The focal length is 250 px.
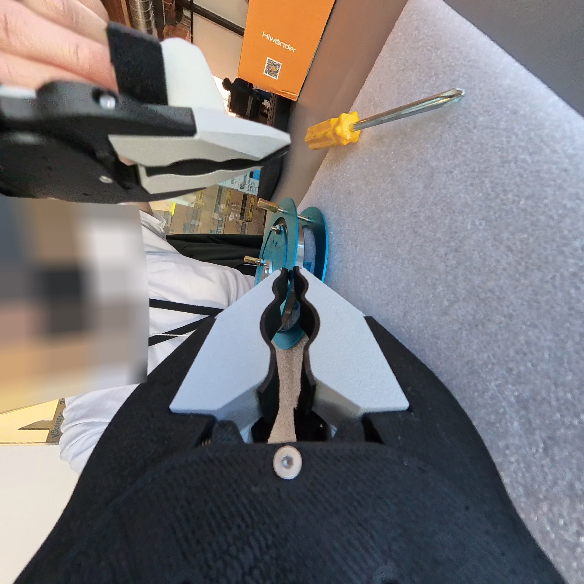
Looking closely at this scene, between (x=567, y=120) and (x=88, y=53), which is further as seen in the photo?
(x=88, y=53)

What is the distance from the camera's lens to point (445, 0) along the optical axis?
4.05 inches

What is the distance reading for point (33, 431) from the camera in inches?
77.60

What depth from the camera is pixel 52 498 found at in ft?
5.82

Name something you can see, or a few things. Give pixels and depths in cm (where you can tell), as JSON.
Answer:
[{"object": "round teal metal plate assembly", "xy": [286, 240]}, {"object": "orange printed cardboard box", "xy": [284, 41], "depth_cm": 29.2}]

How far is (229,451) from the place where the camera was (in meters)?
0.05

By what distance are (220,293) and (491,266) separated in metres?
0.47

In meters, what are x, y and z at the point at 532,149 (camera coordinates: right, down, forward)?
(0.060, -0.036, 0.061)

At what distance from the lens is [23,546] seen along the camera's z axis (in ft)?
5.35

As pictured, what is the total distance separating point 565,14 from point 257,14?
332 mm

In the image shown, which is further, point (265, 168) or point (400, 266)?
point (265, 168)

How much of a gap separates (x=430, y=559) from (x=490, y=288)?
58mm

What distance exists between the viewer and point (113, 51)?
0.12 metres

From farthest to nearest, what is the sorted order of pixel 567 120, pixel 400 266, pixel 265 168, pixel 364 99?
pixel 265 168
pixel 364 99
pixel 400 266
pixel 567 120

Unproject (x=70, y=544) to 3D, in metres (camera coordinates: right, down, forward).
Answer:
(-0.039, 0.044, 0.043)

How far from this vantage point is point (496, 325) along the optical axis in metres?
0.06

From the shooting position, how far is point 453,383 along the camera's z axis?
0.07m

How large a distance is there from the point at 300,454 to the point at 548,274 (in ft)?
0.22
